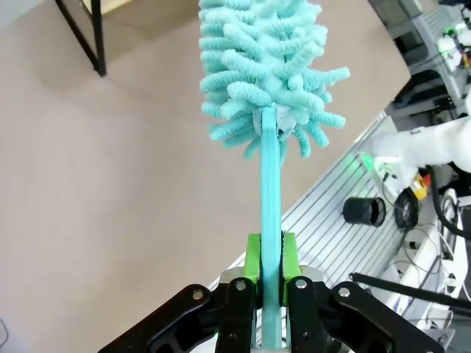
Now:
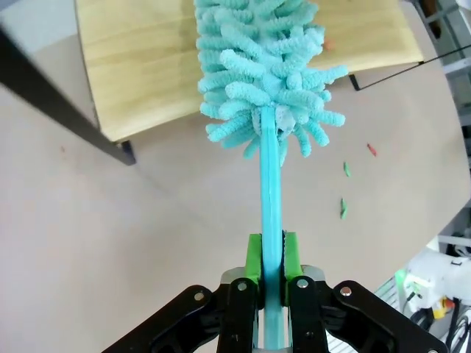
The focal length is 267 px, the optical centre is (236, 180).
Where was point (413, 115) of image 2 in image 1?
[331, 11]
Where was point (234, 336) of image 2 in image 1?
on the gripper
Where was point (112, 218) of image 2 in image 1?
[96, 120]
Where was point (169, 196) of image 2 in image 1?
[140, 91]
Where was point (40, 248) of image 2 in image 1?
[35, 168]
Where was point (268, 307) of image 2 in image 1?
moved
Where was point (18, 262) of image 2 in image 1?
[16, 191]
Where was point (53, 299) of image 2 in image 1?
[53, 216]
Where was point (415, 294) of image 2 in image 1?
[389, 174]
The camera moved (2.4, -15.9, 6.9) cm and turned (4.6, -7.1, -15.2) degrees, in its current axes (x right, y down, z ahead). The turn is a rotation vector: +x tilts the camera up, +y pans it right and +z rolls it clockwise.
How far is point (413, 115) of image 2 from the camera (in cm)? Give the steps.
Same point in image 1: (331, 11)
Lens distortion: too large to triangulate
Depth by eye ≈ 48.5 cm
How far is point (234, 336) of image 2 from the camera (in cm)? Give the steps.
Same point in image 1: it moves with the camera, so can't triangulate
Depth by eye ≈ 7.5 cm
